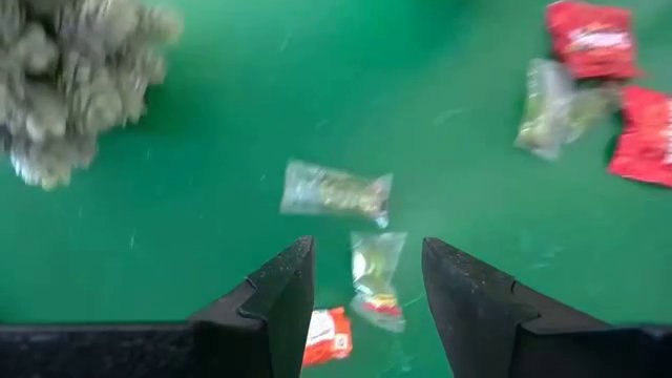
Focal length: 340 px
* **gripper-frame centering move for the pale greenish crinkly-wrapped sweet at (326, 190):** 0.020 meters left, 0.029 meters down
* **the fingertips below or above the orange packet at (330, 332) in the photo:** above
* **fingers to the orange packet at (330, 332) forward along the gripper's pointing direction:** 0.083 meters
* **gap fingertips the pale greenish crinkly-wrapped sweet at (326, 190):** 0.143 meters
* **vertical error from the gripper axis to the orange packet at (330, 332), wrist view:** 0.108 meters down
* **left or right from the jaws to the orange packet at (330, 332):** left
